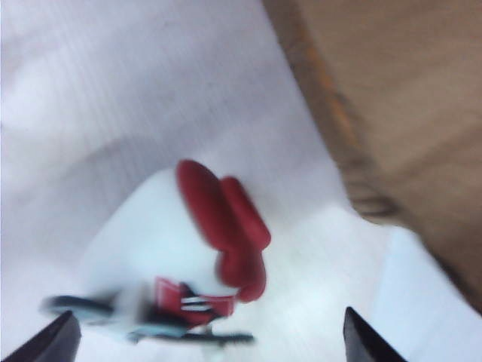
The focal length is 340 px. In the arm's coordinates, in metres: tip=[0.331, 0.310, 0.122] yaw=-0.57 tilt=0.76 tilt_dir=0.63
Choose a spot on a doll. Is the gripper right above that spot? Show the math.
Doll: at (177, 256)
Going straight down, the gripper lands at: (198, 298)
Error right in the picture: about -0.007 m
Error up in the picture: about 0.013 m
Picture right, in the arm's axes = (cos(yaw), sin(yaw)) = (cos(-0.57), sin(-0.57)) = (0.842, -0.540)
Picture up, in the arm's axes = (-sin(yaw), cos(yaw)) = (0.540, 0.842)
Move = error right * picture right + error up * picture up = -0.007 * (0.842, -0.540) + 0.013 * (0.540, 0.842) = (0.001, 0.015) m
Goal = tip + move = (0.331, 0.310) + (0.001, 0.015) = (0.332, 0.325) m
Distance to move = sqrt(0.001^2 + 0.015^2) = 0.015 m
Lined up (within 0.02 m)? 0.015 < 0.02, so yes
